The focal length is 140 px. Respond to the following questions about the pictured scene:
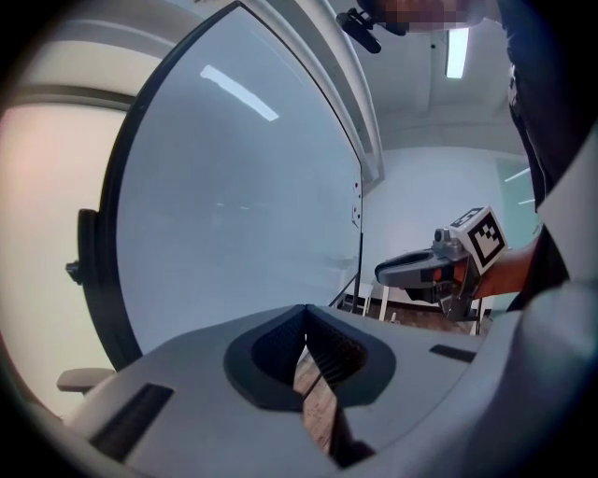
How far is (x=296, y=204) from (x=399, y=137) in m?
2.90

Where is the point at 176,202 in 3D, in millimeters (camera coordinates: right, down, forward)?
(-145, -40, 130)

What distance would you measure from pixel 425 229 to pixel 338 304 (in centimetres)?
168.4

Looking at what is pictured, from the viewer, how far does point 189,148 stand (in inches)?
5.19

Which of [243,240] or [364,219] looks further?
[364,219]

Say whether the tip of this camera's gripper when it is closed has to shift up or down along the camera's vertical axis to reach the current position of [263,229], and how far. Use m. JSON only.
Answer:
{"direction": "up", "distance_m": 0.066}

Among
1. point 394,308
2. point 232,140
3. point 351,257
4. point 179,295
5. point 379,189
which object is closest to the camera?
point 179,295

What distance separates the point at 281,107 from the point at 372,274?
7.704 ft

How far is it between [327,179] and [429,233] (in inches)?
84.13

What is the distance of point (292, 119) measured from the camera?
0.29 metres

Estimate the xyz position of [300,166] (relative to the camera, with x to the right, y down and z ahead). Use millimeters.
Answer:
(-1, -176, 335)

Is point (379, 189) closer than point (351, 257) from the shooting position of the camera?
No

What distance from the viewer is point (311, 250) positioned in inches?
15.76

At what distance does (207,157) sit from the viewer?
15.5 cm

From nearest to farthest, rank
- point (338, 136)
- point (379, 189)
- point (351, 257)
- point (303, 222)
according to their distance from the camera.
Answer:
point (303, 222), point (338, 136), point (351, 257), point (379, 189)

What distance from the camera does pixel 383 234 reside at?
6.684 ft

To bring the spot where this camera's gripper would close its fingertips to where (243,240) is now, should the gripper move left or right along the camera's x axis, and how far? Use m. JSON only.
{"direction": "left", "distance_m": 0.099}

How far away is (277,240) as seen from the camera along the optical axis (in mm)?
281

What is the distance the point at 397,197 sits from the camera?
1948 mm

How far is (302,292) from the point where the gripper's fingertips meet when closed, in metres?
0.27

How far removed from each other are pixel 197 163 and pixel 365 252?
7.798ft

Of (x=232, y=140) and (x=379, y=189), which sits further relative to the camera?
(x=379, y=189)

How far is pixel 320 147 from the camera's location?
429 millimetres

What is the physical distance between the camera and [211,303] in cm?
16.9

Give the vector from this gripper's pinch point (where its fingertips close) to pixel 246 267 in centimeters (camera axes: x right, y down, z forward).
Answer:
(-9.7, -0.2, 11.0)

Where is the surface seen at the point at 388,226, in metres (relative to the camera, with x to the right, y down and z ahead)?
(1.375, -0.157, 2.009)

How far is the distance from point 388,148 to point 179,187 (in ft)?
9.70
